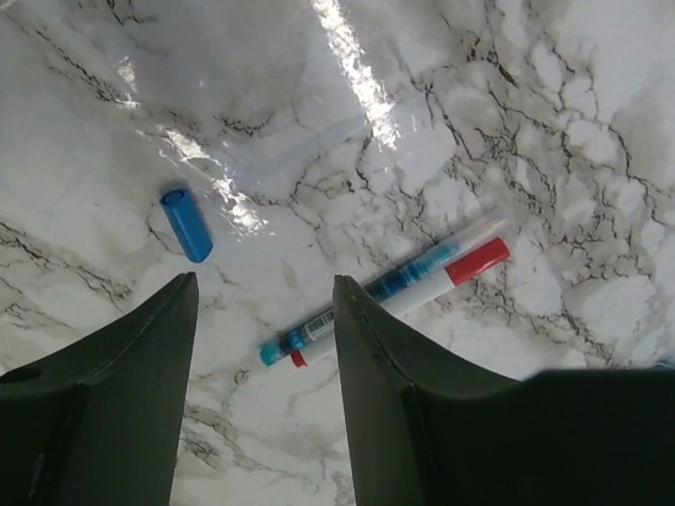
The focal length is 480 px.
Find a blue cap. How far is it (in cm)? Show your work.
Location: (185, 224)
Edge pixels: (171, 189), (205, 258)
Apparent size = √((205 − 171)² + (258 − 189)²) = 77 px
Real size ≈ 3.2 cm
Depth = focal length × real size ÷ apparent size = 480 × 3.2 ÷ 77 = 19.9 cm
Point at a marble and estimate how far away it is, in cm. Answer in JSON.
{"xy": [75, 75], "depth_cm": 16.0}
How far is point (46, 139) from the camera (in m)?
0.17
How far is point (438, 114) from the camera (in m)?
0.19
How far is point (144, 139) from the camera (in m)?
0.18
